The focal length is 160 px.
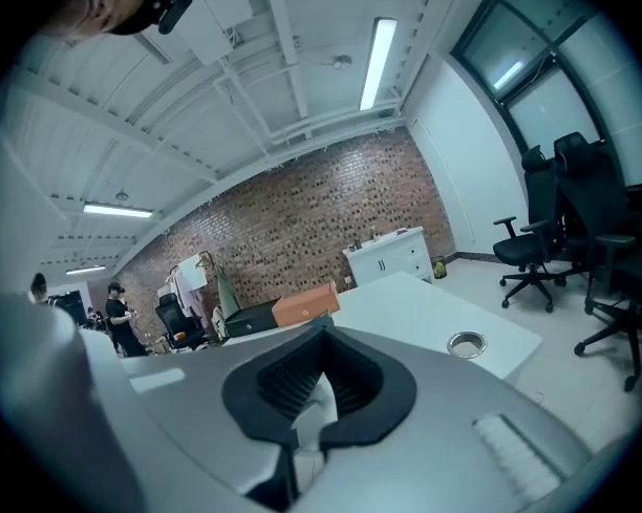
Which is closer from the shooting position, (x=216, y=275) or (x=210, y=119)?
(x=210, y=119)

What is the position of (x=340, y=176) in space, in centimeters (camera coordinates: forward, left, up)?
(215.6, -28.3, 117.8)

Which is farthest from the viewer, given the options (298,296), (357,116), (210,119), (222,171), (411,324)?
(222,171)

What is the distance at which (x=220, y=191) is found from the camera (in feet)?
7.538

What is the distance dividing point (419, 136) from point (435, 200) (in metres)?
1.059

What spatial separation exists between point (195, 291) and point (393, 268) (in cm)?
305.6

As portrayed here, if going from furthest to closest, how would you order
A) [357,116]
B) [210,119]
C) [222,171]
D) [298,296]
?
1. [222,171]
2. [357,116]
3. [210,119]
4. [298,296]

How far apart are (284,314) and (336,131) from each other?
2600mm

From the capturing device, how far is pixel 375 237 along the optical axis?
6.999 feet

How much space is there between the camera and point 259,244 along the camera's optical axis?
7.680 ft

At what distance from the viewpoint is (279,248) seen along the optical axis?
2.321m

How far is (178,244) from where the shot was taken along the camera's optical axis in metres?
2.464

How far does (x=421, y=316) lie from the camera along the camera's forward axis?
1.083 feet

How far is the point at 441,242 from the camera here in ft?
6.949

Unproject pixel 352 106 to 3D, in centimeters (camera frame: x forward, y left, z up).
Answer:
(159.3, -41.8, 201.9)

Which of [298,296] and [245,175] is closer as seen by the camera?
[298,296]

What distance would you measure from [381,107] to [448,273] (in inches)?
100.98

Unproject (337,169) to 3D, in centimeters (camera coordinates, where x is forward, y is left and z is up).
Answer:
(214.9, -23.7, 129.7)

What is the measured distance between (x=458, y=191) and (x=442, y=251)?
3.127 feet

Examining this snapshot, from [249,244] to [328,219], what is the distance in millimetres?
1294

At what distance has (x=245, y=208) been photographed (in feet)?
7.571

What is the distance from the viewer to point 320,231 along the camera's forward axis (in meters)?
2.251
